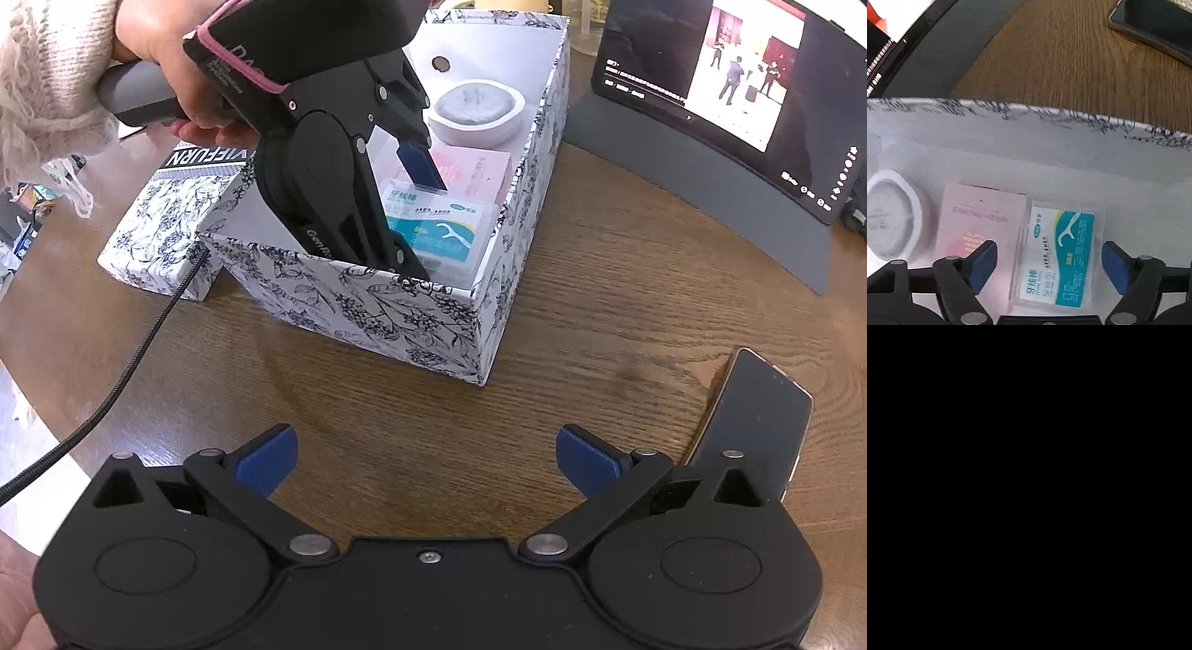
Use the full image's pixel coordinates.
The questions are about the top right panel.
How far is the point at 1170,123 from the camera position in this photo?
0.199 meters

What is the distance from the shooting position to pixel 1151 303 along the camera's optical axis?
5.9cm

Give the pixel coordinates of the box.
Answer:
[1029,163]

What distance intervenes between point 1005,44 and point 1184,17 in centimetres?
20.6

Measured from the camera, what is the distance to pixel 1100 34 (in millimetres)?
240

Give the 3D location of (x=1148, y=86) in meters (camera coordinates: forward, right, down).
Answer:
(0.213, 0.110, -0.073)

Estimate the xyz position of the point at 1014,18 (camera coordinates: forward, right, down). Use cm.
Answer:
(27.4, -2.0, -17.5)

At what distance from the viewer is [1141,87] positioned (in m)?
0.214

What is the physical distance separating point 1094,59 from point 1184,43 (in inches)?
3.84

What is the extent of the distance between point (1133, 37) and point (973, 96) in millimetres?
176

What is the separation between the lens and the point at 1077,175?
197 millimetres

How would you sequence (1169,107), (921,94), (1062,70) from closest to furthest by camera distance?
(1169,107)
(1062,70)
(921,94)

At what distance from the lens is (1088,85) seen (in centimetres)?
22.7

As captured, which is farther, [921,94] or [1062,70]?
[921,94]

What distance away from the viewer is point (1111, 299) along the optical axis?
16.8 cm

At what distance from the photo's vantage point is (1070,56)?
241 millimetres
